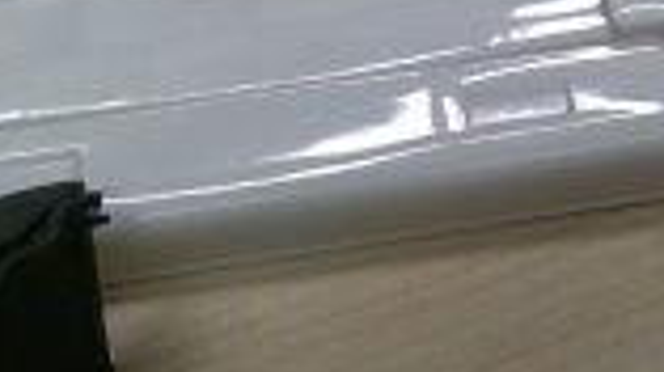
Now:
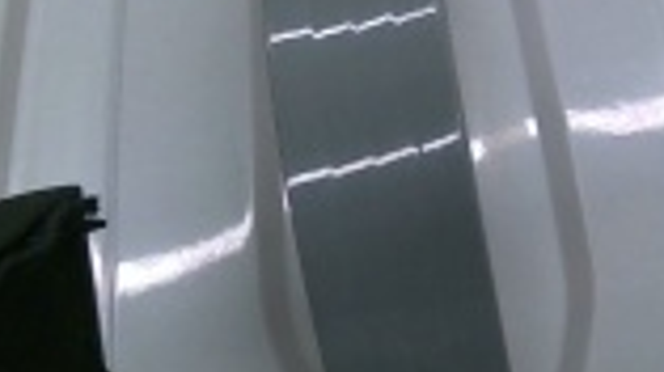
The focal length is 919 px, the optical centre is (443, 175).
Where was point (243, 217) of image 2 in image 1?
out of view
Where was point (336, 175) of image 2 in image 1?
out of view
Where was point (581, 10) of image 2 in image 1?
out of view
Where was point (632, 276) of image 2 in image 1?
out of view
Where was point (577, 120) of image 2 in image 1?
out of view
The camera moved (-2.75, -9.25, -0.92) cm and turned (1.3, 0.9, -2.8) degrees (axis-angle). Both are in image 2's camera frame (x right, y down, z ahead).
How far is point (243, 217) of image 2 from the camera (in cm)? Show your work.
Match in image 1: out of view, so can't triangulate
Depth by eye ~ 14.9 cm
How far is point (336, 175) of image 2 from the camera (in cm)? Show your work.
Match in image 1: out of view, so can't triangulate
Depth by eye ~ 11.6 cm
